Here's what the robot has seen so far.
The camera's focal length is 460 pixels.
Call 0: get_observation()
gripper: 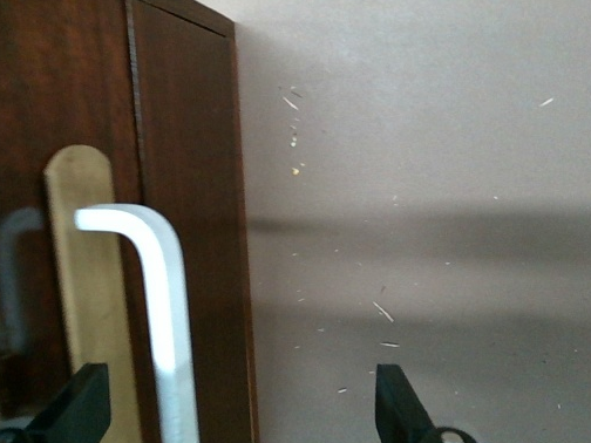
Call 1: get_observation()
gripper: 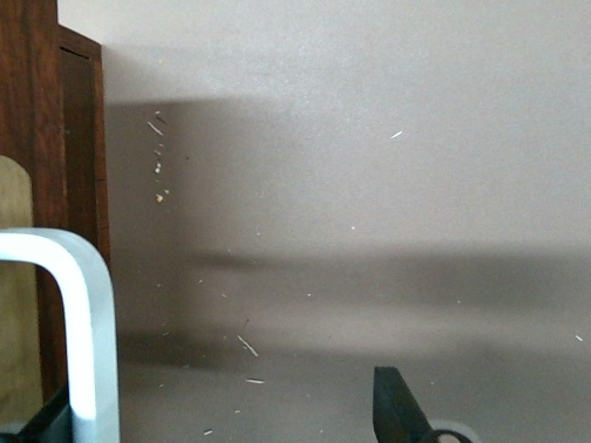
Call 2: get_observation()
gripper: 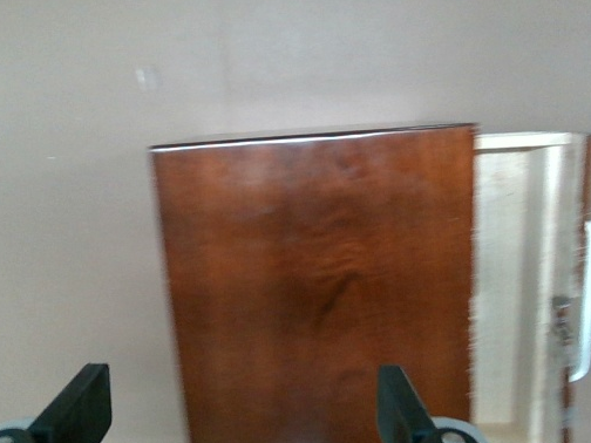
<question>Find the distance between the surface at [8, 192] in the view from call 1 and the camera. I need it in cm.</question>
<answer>13.8 cm</answer>
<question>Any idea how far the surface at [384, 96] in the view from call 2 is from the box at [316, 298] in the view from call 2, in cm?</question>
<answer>28.5 cm</answer>
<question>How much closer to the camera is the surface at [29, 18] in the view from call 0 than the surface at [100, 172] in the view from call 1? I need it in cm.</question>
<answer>14.2 cm</answer>
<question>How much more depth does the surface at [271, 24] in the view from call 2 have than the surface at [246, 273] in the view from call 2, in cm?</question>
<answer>15.1 cm</answer>
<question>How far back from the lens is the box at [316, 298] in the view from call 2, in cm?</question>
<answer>38.3 cm</answer>
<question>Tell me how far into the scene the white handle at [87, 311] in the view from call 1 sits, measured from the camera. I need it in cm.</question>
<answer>11.6 cm</answer>
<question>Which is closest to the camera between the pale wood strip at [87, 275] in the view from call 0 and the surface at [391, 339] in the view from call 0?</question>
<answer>The pale wood strip at [87, 275] in the view from call 0</answer>
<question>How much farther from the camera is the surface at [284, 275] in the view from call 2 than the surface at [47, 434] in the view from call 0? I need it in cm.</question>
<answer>26.7 cm</answer>
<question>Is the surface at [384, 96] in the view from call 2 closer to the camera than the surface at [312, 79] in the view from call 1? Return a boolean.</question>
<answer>False</answer>
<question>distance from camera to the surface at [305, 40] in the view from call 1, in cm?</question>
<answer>24.9 cm</answer>
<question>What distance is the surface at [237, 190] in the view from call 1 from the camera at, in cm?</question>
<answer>26.6 cm</answer>
